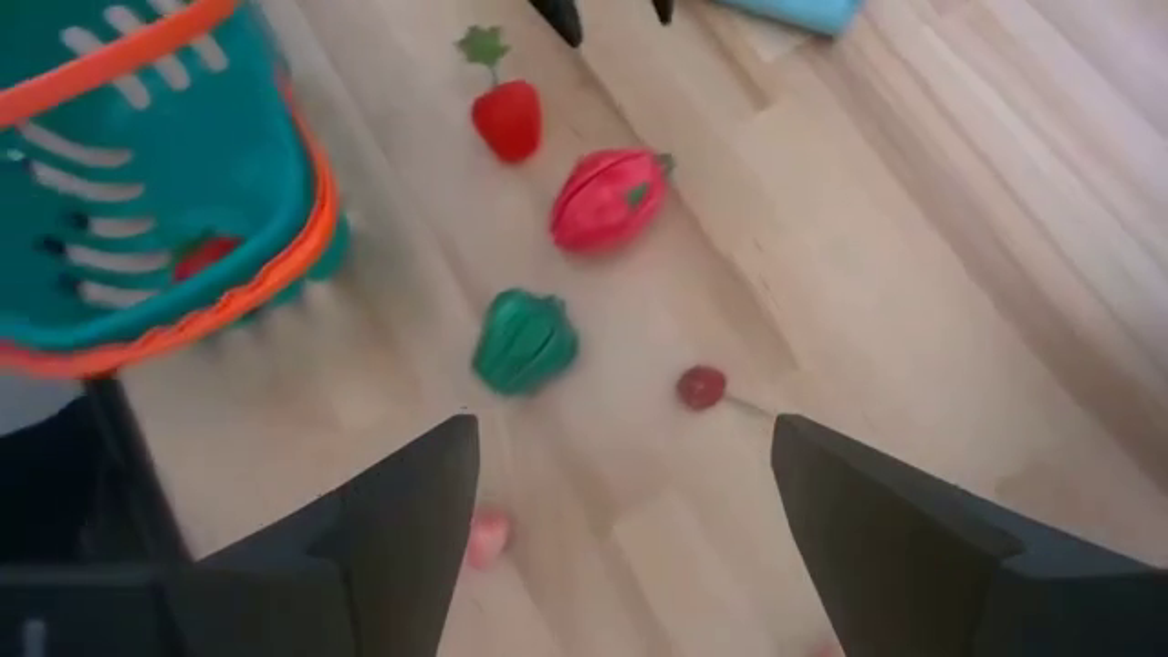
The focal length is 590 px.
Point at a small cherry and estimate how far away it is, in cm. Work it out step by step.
Pixel: (703, 385)
Endpoints: (683, 404), (718, 369)
Span in pixels = √((718 - 683)² + (404 - 369)²) = 49 px
Real span ≈ 2.6 cm
Distance = focal length × real span / span in pixels = 590 × 2.6 / 49 = 31.3 cm
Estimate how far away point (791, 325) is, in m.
0.33
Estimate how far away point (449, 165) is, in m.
0.36
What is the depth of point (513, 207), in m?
0.35
